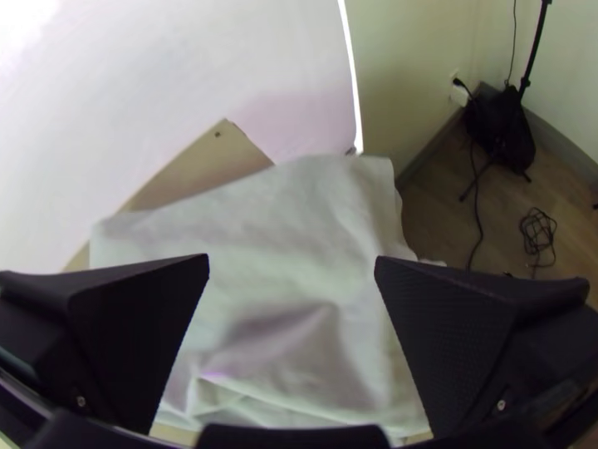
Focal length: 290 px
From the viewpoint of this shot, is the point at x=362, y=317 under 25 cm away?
Yes
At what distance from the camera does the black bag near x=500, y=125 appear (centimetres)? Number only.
94.1
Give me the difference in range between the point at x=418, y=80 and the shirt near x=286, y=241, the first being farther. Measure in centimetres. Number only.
47.4
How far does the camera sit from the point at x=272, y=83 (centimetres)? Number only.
38.1
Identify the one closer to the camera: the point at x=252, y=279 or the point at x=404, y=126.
point at x=252, y=279
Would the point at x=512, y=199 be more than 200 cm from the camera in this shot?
No
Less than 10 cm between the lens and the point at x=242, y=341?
No
